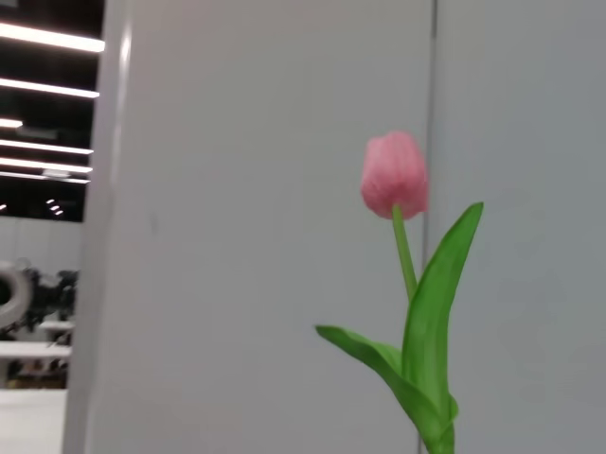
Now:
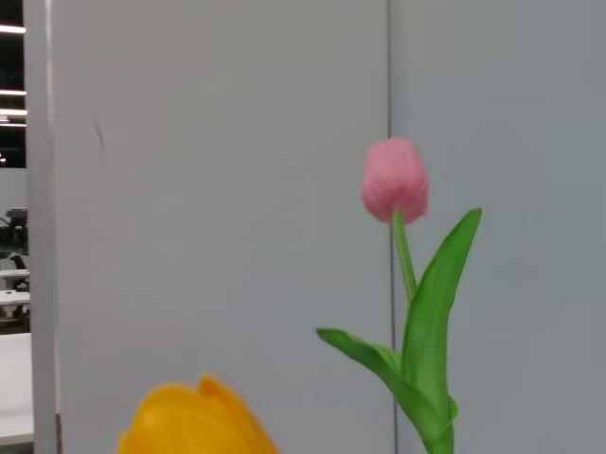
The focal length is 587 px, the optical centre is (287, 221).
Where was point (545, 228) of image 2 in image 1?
[575, 344]
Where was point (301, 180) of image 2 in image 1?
[338, 273]
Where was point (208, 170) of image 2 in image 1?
[251, 259]
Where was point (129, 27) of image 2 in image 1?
[190, 127]
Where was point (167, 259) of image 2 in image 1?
[205, 342]
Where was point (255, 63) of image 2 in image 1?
[301, 163]
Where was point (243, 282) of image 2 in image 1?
[276, 370]
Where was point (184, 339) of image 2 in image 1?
[214, 422]
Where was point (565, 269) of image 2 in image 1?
[593, 388]
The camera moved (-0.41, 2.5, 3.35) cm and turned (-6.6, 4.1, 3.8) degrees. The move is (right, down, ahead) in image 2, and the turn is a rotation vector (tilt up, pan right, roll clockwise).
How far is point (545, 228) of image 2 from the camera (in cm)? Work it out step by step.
In image 1: (575, 344)
Lens distortion: small
Corrected for the turn = (575, 344) rotated by (6.6, -4.1, -3.8) degrees = (526, 255)
Disparity in y = 255 - 228 = 27 px
Pixels from centre = 255 - 221 = 34 px
Depth = (focal length × move down - pixels from centre × move ahead) / disparity = (587 × 2.5 - 34 × 3.35) / 27 = (1467.5 - 113.9) / 27 = 1353.6 / 27 = 50.1 cm
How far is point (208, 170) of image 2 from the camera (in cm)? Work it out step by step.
In image 1: (251, 259)
Lens distortion: small
Corrected for the turn = (251, 259) rotated by (6.6, -4.1, -3.8) degrees = (209, 195)
Disparity in y = 195 - 170 = 25 px
Pixels from centre = 195 - 221 = -26 px
Depth = (focal length × move down - pixels from centre × move ahead) / disparity = (587 × 2.5 - (-26) × 3.35) / 25 = (1467.5 - (-87.1)) / 25 = 1554.6 / 25 = 62.2 cm
